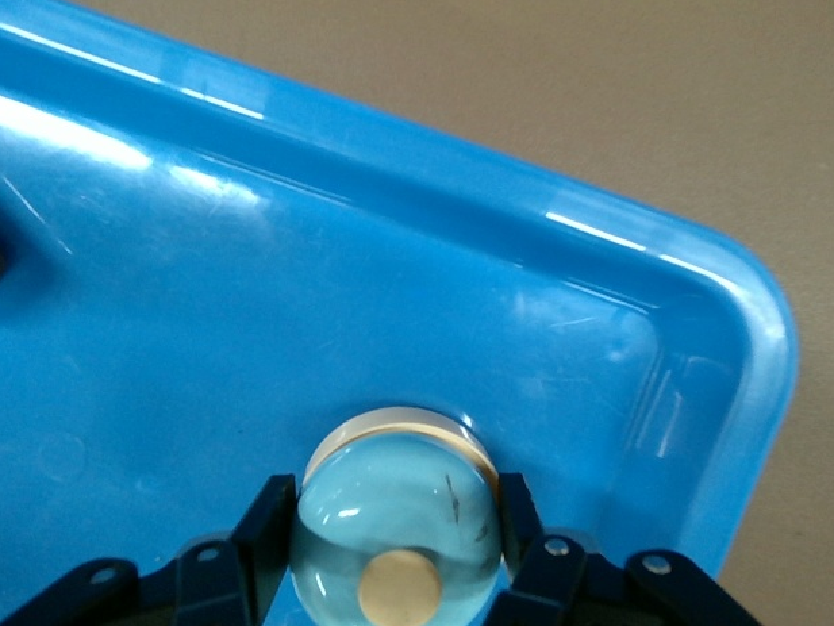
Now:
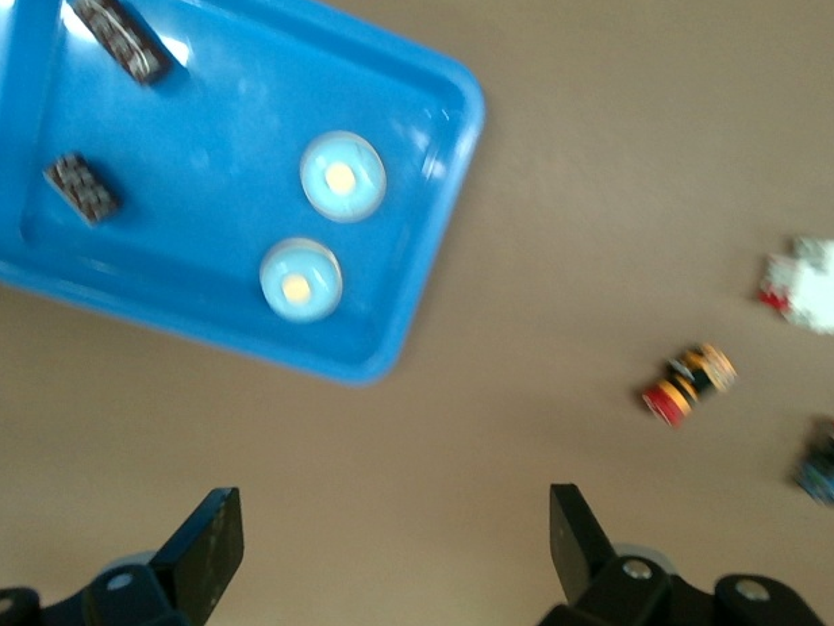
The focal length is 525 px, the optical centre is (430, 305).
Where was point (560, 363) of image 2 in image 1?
out of view
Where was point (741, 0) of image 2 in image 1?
out of view
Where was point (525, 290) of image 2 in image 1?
out of view
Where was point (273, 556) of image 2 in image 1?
out of view
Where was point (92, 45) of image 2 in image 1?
out of view
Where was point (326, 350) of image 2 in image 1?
out of view
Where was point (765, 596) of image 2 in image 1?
on the gripper
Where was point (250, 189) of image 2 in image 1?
[181, 530]
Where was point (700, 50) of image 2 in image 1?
out of view
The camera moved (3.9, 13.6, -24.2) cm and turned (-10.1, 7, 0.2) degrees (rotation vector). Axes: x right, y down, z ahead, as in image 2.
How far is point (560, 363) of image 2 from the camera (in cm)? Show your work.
Match in image 1: out of view, so can't triangulate
Depth by eye ≈ 48.1 cm
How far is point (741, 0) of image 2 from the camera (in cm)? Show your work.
Match in image 1: out of view, so can't triangulate
Depth by eye ≈ 41.8 cm
